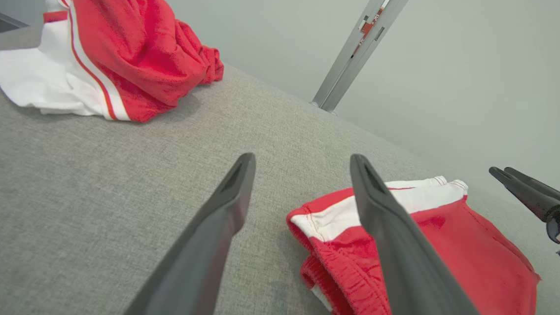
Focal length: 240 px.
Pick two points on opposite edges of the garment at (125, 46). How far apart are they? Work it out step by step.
Physical span ≈ 13.9 cm
Endpoints: (44, 113), (171, 9)
Span in the image = √((171 - 44)² + (113 - 9)²) = 164 px
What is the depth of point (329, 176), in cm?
26.6
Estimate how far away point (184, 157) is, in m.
0.20
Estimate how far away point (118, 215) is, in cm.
15.0
